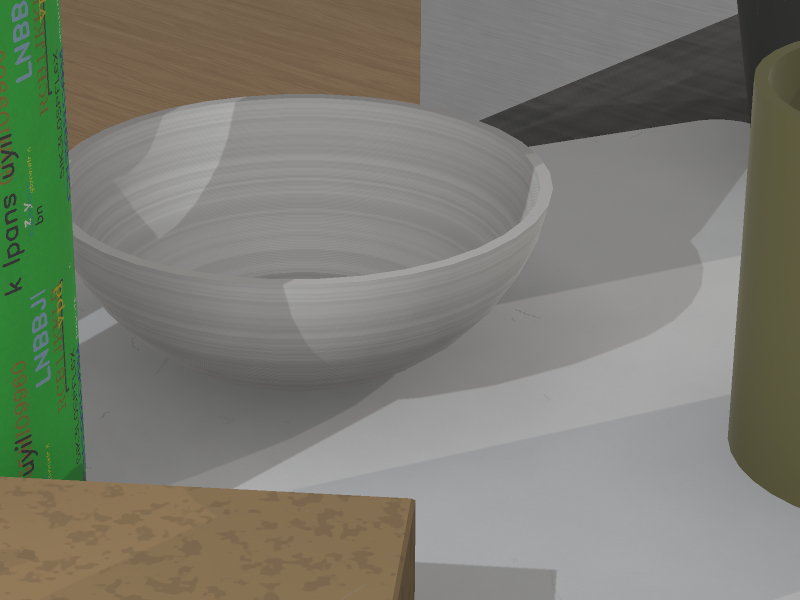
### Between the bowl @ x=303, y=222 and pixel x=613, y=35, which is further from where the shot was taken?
pixel x=613, y=35

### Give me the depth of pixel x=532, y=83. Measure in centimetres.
226.0cm

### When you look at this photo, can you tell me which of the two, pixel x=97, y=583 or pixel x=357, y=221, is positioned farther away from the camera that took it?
pixel x=357, y=221

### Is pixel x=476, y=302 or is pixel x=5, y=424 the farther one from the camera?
pixel x=476, y=302

